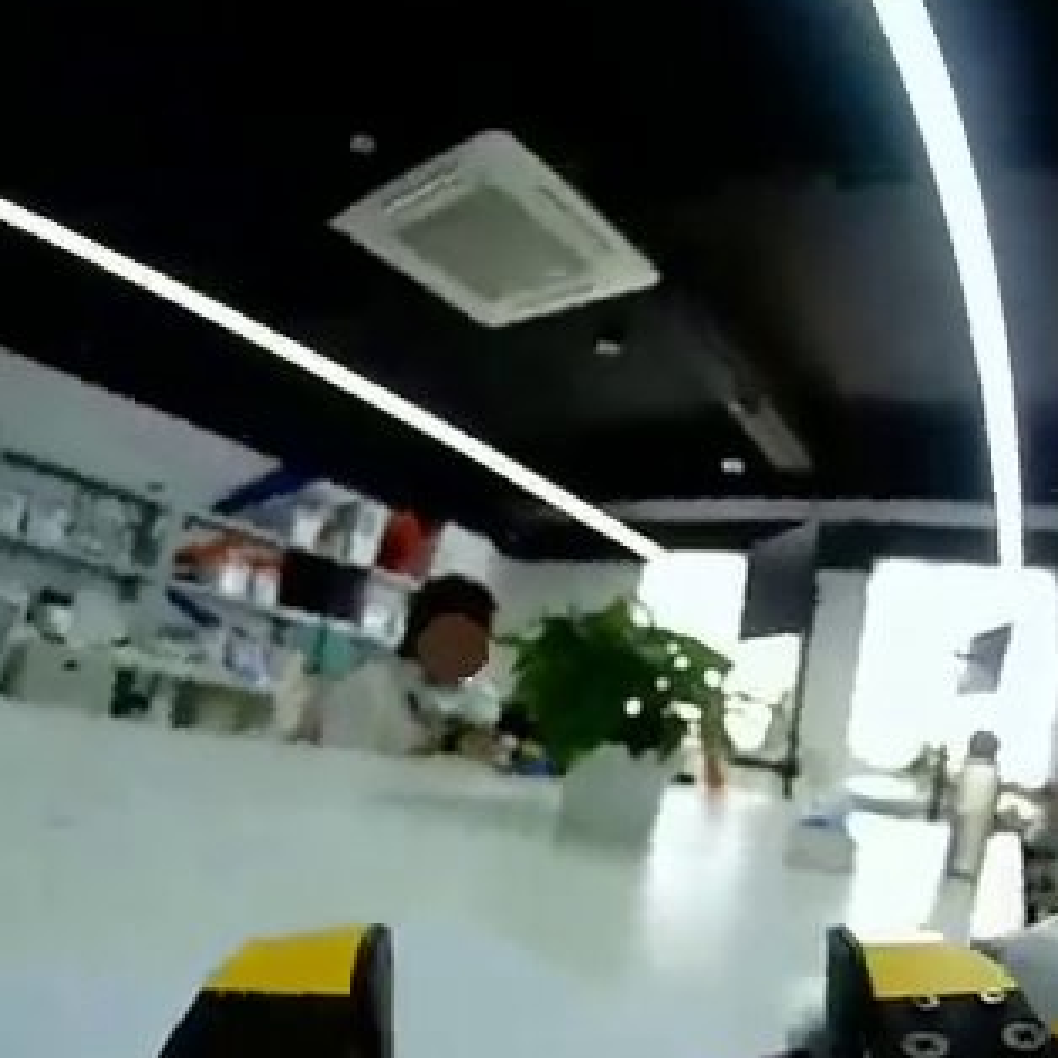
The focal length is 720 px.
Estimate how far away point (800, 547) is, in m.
2.293
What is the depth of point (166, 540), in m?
4.513
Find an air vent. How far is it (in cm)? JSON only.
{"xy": [480, 224], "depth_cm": 222.1}
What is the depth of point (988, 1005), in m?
0.077
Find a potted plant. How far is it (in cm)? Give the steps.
Position in the image: (614, 689)
Opposite edges: (594, 609), (662, 789)
Span in the image = √((662 − 594)² + (789 − 609)²) = 192 px
Physical span ≈ 25.5 cm
Distance from the camera = focal length × physical span ÷ span in the image = 720 × 25.5 ÷ 192 = 95.6 cm
